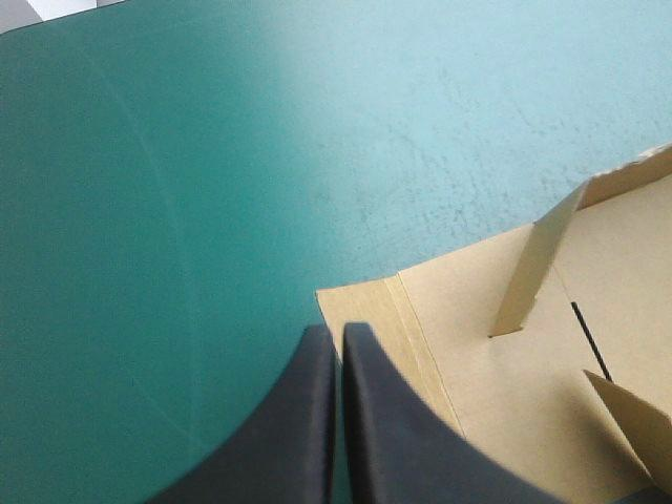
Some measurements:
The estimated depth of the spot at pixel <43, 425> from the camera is 15.2 inches.
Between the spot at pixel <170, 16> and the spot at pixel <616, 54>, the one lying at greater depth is the spot at pixel <170, 16>.
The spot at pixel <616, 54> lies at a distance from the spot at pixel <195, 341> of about 16.9 inches.
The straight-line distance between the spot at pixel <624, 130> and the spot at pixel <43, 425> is 19.8 inches.
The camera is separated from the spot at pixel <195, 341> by 15.7 inches.
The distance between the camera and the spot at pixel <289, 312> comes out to 15.8 inches.
